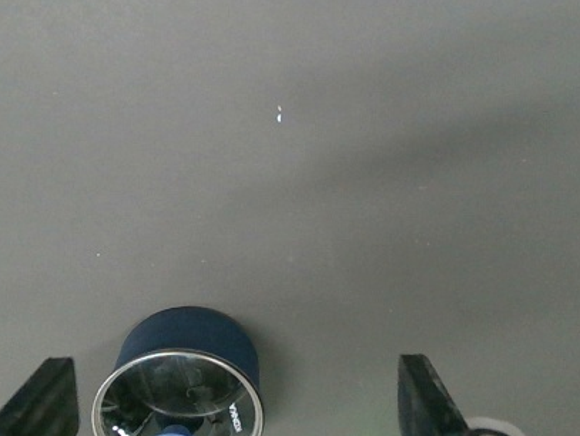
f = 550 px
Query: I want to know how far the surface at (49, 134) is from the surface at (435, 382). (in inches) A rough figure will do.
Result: That's roughly 19 in.
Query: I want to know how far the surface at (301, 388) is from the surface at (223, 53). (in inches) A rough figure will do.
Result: That's roughly 16 in.
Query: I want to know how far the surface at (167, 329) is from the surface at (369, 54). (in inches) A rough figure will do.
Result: That's roughly 13 in.
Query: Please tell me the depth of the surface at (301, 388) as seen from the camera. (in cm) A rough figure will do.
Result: Approximately 66 cm.
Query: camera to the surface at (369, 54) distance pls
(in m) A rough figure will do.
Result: I'd estimate 0.51 m.
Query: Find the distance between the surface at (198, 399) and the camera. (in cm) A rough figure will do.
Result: About 57 cm.
